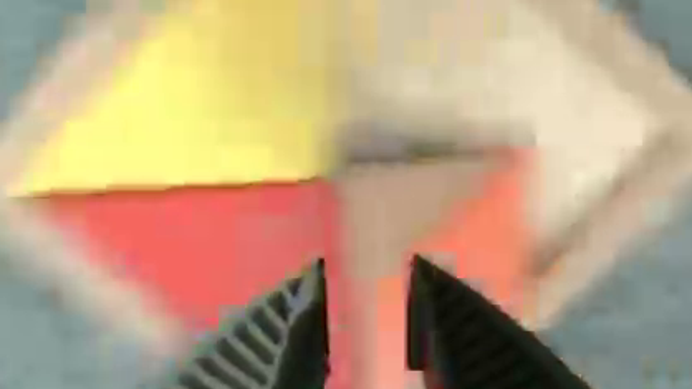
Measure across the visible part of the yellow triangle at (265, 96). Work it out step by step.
Physical span ≈ 4.4 cm
Edge pixels: (166, 11), (332, 154)
Span in the image = √((332 − 166)² + (154 − 11)²) = 219 px
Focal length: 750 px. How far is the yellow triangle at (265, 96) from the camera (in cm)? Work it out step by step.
Depth = focal length × physical span ÷ span in the image = 750 × 4.4 ÷ 219 = 15.1 cm
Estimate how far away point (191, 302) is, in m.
0.166
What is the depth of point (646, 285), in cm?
17.2
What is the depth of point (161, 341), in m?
0.176
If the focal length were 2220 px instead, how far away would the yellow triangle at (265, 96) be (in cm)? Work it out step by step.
Depth = focal length × physical span ÷ span in the image = 2220 × 4.4 ÷ 219 = 44.6 cm
